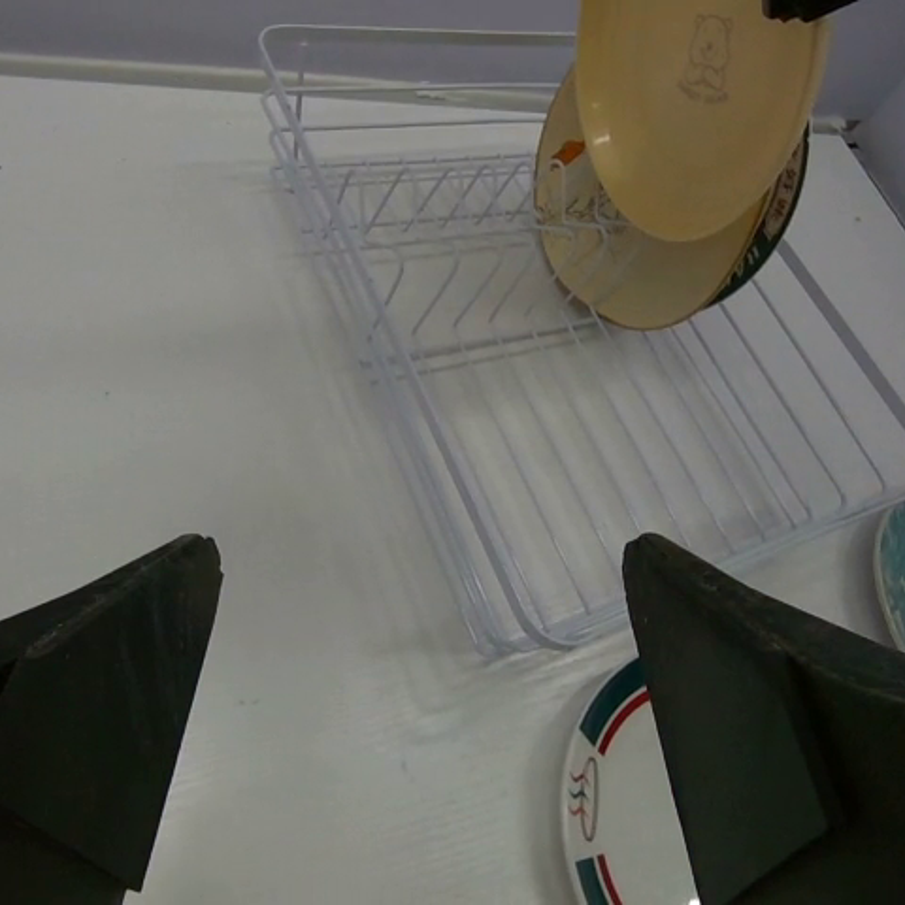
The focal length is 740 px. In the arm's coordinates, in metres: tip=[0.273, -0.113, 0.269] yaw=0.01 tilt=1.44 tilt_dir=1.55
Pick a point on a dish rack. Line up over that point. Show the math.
Dish rack: pixel (555, 434)
Spot straight below the gripper: (290, 759)
Gap right in the image: about 0.155 m
Gap up in the image: about 0.215 m
Image right, in the arm's axes = (cos(yaw), sin(yaw)) = (cos(0.01), sin(0.01)) = (1.000, 0.010)
Image up, in the arm's axes = (-sin(yaw), cos(yaw)) = (-0.010, 1.000)
Move = gap right * image right + gap up * image up = 0.155 * (1.000, 0.010) + 0.215 * (-0.010, 1.000) = (0.153, 0.217) m
New position = tip + move = (0.273, -0.113) + (0.153, 0.217) = (0.426, 0.104) m
Length of the move = sqrt(0.153^2 + 0.217^2) = 0.266 m
Lined up before moving (within 0.02 m)? 0.266 >= 0.02, so no
